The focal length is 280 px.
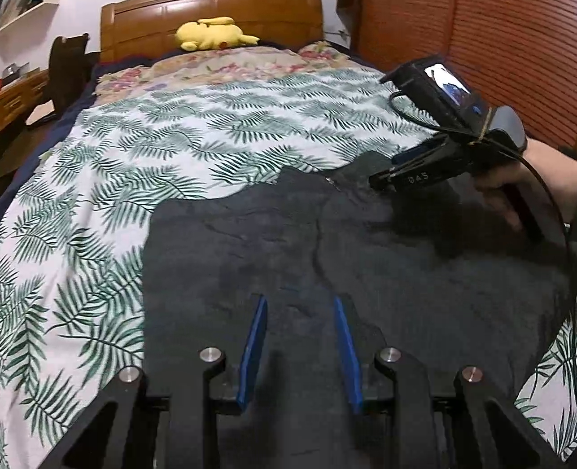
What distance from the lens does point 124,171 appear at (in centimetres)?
40.1

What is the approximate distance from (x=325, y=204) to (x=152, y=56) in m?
1.618

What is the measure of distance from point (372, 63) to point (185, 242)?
157.0 centimetres

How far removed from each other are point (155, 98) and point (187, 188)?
582mm

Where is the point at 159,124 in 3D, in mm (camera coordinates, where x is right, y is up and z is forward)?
(-305, 256, 561)

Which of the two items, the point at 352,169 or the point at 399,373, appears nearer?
the point at 399,373

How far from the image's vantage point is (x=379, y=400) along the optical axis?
0.200ft

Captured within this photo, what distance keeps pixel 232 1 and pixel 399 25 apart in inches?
39.91

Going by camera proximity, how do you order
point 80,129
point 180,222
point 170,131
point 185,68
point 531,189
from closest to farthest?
point 531,189, point 180,222, point 170,131, point 80,129, point 185,68

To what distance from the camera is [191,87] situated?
829mm

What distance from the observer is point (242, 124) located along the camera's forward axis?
1.787 ft

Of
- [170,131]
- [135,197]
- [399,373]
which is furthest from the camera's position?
[170,131]

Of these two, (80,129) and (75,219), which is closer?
(75,219)

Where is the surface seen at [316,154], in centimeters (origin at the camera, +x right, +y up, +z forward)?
(4.7, 13.5, 45.1)

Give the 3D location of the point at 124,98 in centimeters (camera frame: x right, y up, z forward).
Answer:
(-59.5, 48.0, 77.4)

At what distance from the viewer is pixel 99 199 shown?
0.348m

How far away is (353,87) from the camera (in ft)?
2.544

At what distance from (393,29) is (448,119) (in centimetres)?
137.1

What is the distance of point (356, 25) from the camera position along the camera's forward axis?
50.90 inches

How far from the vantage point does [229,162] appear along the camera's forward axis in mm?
429

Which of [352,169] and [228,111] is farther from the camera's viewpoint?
[228,111]

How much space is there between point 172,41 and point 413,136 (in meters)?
1.513

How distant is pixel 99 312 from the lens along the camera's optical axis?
21.7cm
